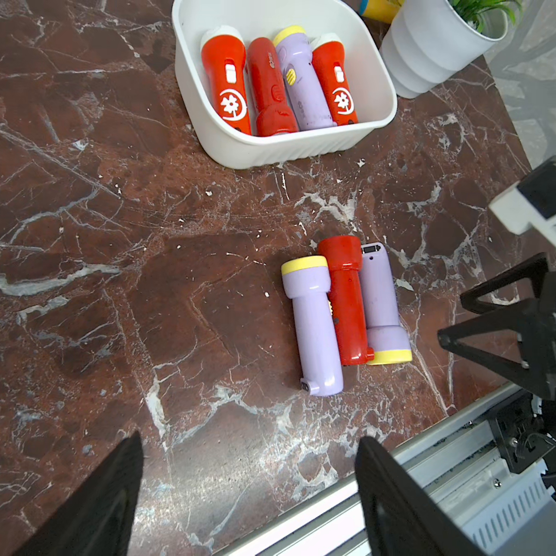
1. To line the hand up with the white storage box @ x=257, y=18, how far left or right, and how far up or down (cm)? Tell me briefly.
That's 1.2cm right and 17.2cm up.
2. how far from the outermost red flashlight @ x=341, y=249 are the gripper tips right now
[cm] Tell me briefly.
25.0cm, roughly.
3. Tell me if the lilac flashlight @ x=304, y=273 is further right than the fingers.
Yes.
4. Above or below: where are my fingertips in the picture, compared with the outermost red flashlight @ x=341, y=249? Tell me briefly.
The fingertips appear below the outermost red flashlight @ x=341, y=249 in the picture.
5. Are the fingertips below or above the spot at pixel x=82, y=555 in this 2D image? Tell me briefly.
In the 2D image, the fingertips are above the spot at pixel x=82, y=555.
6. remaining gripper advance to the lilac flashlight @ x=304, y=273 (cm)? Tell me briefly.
19.9cm ahead.
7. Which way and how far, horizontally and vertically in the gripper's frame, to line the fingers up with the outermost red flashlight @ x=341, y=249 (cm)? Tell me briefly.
Move the gripper 9.5cm right and 3.2cm down.
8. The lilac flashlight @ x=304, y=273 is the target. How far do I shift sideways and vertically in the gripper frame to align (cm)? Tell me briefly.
It's 5.3cm right and 4.1cm down in the gripper's frame.
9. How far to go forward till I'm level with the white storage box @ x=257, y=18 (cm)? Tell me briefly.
About 36.9cm.
